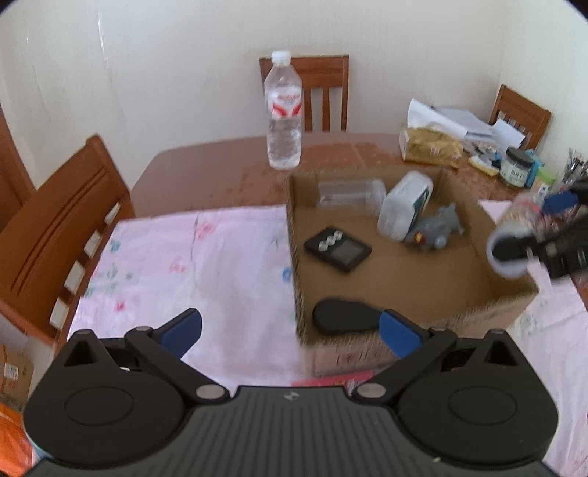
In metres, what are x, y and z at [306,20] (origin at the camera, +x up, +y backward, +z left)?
(0.957, -0.862, -0.065)

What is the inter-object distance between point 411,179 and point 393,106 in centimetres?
109.5

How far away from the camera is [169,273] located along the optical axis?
0.331 m

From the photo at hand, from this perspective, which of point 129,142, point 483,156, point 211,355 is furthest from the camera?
point 129,142

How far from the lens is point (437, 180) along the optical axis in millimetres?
379

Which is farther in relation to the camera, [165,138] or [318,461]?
[165,138]

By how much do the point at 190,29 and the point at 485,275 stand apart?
4.259 ft

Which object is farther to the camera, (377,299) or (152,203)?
(152,203)

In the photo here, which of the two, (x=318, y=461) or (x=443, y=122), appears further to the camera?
(x=443, y=122)

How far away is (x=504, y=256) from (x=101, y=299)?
17.18 inches

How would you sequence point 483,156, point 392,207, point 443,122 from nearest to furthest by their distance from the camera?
point 392,207 < point 443,122 < point 483,156

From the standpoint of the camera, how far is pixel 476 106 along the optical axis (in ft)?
3.700

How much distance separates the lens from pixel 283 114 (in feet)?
1.399

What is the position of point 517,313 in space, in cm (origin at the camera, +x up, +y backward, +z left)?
(-7.2, -21.2, -24.3)

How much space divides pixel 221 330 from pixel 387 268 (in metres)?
0.200

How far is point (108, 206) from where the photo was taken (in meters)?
0.470

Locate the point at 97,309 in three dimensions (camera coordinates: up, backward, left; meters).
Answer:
(-0.082, -0.289, 0.255)

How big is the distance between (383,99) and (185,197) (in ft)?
3.686

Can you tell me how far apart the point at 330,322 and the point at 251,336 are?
0.083m

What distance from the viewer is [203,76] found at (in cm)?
100.1

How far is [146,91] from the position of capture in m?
0.999

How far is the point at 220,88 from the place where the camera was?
3.457 ft

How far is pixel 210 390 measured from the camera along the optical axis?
0.060 m
